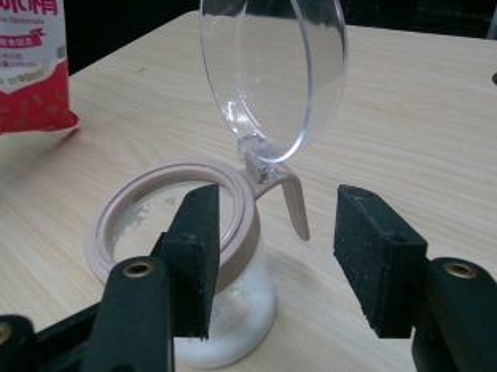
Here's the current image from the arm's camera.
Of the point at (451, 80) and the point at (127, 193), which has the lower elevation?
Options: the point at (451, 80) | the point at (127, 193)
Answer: the point at (451, 80)
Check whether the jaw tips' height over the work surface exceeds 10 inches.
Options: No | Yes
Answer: No
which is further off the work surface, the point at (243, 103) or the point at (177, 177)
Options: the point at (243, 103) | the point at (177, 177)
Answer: the point at (243, 103)
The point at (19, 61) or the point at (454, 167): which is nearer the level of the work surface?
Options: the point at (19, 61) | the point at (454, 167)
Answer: the point at (454, 167)
